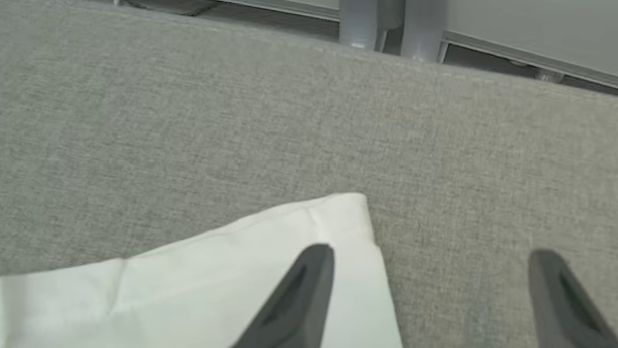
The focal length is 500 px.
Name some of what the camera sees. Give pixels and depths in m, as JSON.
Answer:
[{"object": "white sleeve", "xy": [176, 311], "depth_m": 0.159}]

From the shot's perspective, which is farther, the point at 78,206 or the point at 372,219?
the point at 78,206

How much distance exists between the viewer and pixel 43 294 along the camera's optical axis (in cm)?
16.7

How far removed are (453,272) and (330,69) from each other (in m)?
0.097

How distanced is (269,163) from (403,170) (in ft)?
0.154

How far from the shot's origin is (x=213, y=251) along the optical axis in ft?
0.552

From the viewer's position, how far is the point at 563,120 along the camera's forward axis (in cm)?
18.0

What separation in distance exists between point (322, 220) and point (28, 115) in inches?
4.71

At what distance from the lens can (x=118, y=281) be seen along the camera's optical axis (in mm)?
166

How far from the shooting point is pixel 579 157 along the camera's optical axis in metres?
0.169

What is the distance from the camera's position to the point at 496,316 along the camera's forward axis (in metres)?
0.144

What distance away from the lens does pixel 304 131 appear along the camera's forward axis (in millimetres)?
191

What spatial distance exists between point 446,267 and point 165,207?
0.315 feet

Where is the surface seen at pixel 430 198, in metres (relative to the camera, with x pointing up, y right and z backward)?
(-0.008, 0.041, -0.168)

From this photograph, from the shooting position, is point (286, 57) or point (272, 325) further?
point (286, 57)

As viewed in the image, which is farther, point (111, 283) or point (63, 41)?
point (63, 41)

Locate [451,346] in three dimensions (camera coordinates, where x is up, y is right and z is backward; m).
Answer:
(-0.052, 0.042, -0.142)

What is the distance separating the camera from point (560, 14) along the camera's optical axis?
1.471 ft
